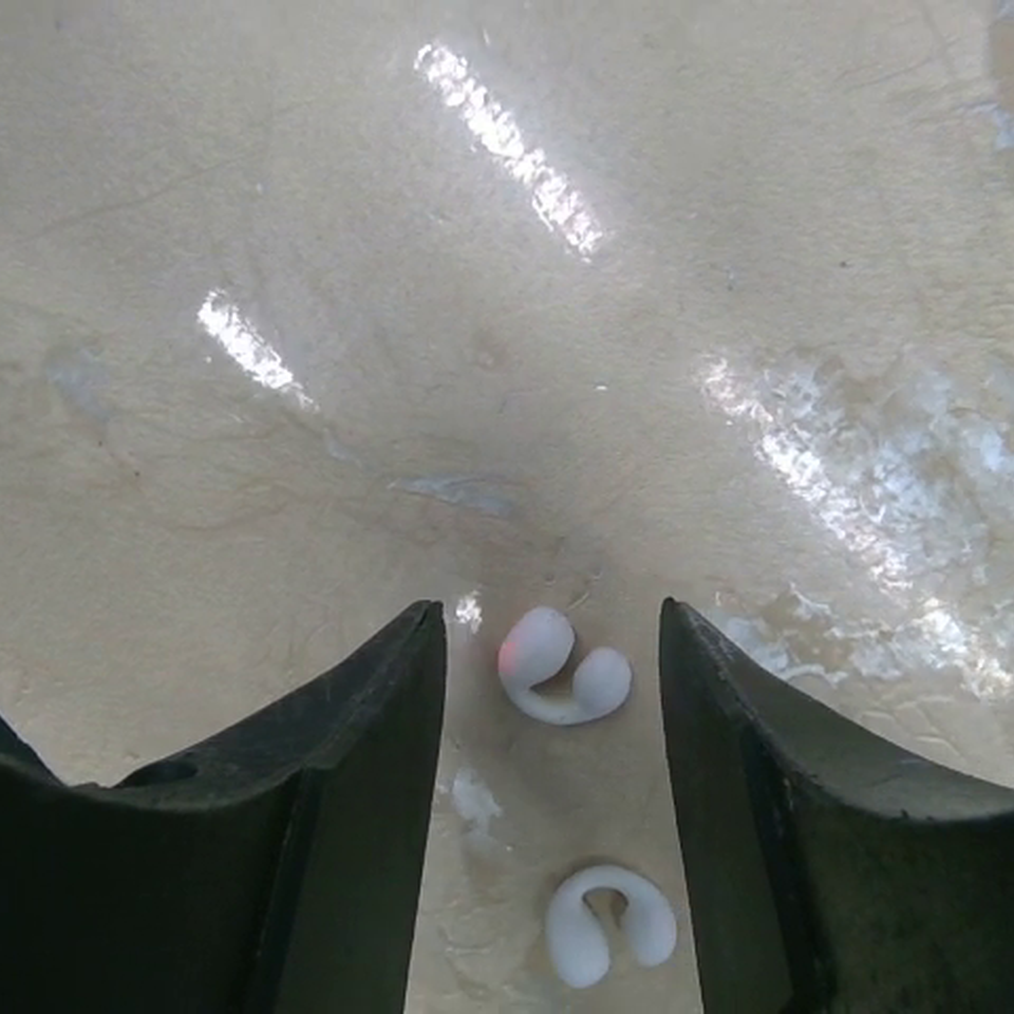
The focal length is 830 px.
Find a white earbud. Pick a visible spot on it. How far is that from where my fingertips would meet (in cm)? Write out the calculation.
Where the fingertips would meet: at (549, 620), depth ≈ 14.9 cm
White earbud: at (575, 939), depth ≈ 18.6 cm
Ahead = object depth - fingertip depth = 18.6 - 14.9 = 3.7 cm
Right of the fingertips ≈ 0.5 cm
Down from the fingertips ≈ 7.7 cm
Distance = sqrt(ahead^2 + right^2 + down^2) = sqrt(3.7^2 + 0.5^2 + 7.7^2) = 8.6 cm
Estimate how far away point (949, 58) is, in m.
0.167
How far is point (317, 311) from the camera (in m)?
0.181
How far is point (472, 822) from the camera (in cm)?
18.7
